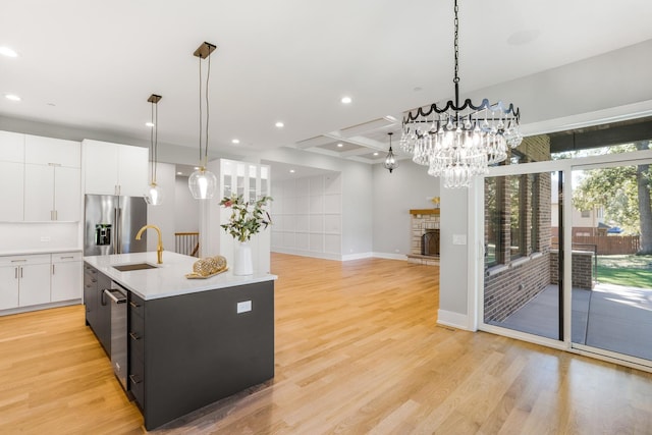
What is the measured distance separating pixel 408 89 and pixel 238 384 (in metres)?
3.61

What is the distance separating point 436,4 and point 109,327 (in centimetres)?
389

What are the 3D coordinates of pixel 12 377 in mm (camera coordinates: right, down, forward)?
(-2764, 1411, 2732)

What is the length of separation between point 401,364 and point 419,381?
0.32 m

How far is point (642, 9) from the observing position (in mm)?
2348

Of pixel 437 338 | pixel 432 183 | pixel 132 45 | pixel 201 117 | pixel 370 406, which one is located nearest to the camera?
pixel 370 406

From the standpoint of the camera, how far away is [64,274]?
487 centimetres

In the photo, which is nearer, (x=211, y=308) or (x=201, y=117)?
(x=211, y=308)

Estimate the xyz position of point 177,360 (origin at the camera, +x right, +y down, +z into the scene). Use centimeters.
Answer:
(-102, 98, 214)

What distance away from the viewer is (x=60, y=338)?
362 cm

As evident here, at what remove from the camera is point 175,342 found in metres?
2.13

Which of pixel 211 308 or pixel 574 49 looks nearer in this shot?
pixel 211 308

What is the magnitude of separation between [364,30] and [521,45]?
145cm

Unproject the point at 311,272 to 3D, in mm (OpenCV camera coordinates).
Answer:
(-369, 1373, 7730)

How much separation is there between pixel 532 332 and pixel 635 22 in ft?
10.1

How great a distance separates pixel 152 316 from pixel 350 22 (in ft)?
8.63

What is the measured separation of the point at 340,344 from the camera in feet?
11.2

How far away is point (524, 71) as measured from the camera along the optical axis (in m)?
3.29

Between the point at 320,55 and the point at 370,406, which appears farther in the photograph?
the point at 320,55

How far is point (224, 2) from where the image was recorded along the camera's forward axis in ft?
7.38

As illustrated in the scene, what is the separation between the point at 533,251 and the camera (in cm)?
378

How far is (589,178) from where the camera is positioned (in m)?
3.22

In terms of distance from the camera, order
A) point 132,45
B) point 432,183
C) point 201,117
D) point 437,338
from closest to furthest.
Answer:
point 132,45 → point 437,338 → point 201,117 → point 432,183
